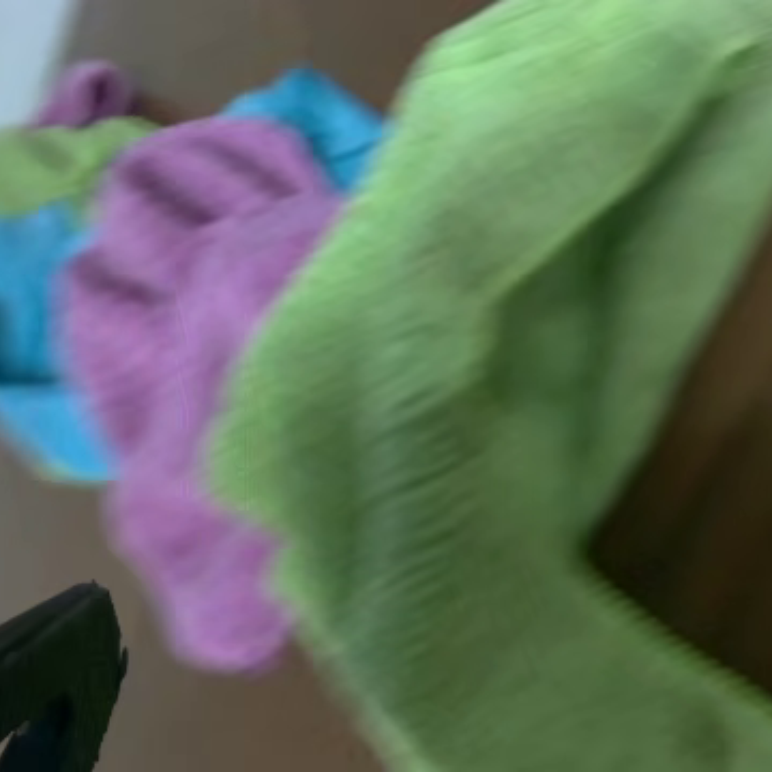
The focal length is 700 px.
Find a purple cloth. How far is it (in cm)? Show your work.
Position in the image: (95, 95)
Endpoints: (50, 95), (134, 95)
Size in the image = 134 − 50 = 84 px
Real size ≈ 4.8 cm
Distance from the camera = focal length × real size ÷ size in the image = 700 × 4.8 ÷ 84 = 40.0 cm
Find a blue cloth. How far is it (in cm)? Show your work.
Position in the image: (9, 256)
Endpoints: (5, 218), (35, 465)
Size in the image = √((35 − 5)² + (465 − 218)²) = 249 px
Real size ≈ 11.8 cm
Distance from the camera = focal length × real size ÷ size in the image = 700 × 11.8 ÷ 249 = 33.2 cm
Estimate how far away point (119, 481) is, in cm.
24.9
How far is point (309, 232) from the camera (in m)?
0.206
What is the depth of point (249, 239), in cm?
21.0
